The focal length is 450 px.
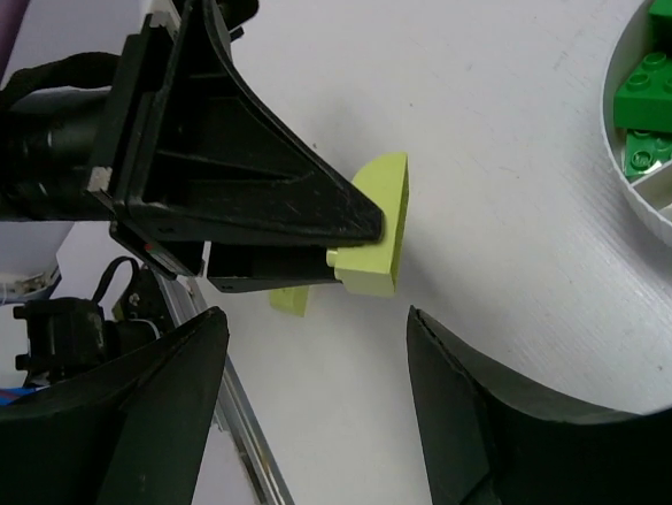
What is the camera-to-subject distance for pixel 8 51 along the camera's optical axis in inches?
6.74

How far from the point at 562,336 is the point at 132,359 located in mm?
263

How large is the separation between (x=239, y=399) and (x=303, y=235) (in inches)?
13.33

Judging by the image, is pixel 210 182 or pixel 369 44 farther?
pixel 369 44

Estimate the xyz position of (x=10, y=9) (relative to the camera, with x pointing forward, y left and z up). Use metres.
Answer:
(0.168, 0.120, 0.090)

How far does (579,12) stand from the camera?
30.5 cm

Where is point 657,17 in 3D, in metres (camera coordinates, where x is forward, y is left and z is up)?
(0.200, -0.142, 0.103)

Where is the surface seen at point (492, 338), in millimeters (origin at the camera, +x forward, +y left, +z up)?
(305, -107, -59)

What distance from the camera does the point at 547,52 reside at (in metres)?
0.314

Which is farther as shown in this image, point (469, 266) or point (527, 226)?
point (469, 266)

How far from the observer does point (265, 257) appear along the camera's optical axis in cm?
19.7

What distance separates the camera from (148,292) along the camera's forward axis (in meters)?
0.547

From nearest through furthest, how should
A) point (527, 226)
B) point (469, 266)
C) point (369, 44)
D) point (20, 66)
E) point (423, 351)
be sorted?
1. point (423, 351)
2. point (527, 226)
3. point (469, 266)
4. point (369, 44)
5. point (20, 66)

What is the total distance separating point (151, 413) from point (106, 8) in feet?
1.920

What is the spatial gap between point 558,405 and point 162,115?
14.7 cm

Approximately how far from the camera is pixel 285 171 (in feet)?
0.531

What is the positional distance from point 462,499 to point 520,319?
0.232 metres

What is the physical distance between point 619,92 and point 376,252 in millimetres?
158

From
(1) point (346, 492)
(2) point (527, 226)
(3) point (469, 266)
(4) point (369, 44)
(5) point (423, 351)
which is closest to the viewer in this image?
(5) point (423, 351)

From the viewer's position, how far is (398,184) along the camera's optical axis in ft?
0.534

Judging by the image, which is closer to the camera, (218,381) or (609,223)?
(218,381)

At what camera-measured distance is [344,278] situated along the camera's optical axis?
16.7cm

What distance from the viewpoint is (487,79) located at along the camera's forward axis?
0.337 m
